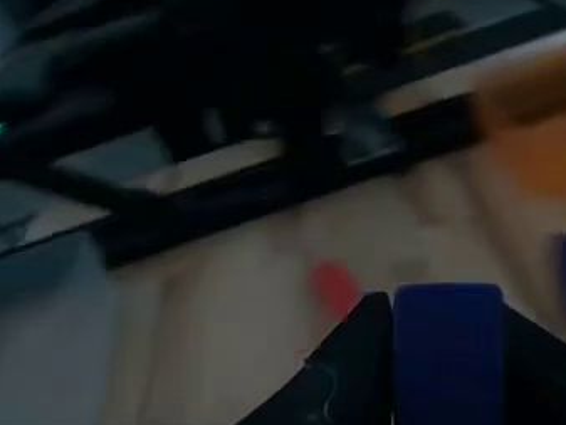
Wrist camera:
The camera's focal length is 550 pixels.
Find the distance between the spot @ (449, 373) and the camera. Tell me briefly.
7.1 cm, roughly.

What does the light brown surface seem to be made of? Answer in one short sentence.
It seems to be made of wood.

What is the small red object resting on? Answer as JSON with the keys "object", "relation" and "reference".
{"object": "small red object", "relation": "on", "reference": "light brown surface"}

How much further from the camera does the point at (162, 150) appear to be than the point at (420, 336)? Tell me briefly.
77.5 cm.

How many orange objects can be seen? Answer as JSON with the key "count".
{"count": 1}

